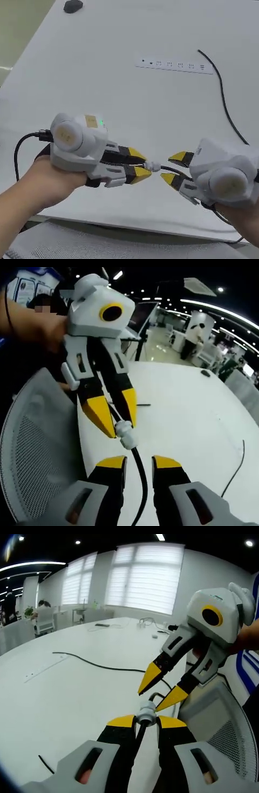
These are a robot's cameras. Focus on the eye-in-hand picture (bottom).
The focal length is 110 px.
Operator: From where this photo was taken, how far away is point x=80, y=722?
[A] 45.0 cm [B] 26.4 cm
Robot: [B] 26.4 cm
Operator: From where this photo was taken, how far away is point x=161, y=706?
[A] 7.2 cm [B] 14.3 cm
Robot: [B] 14.3 cm
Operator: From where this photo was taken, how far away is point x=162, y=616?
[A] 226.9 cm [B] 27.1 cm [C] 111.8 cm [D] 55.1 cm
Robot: [A] 226.9 cm
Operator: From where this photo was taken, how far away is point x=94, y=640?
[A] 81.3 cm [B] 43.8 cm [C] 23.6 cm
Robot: [A] 81.3 cm
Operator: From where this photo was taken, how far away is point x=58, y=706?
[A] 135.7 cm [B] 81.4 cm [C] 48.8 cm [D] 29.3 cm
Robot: [D] 29.3 cm
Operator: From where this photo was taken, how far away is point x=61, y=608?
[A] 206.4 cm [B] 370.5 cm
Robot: [B] 370.5 cm
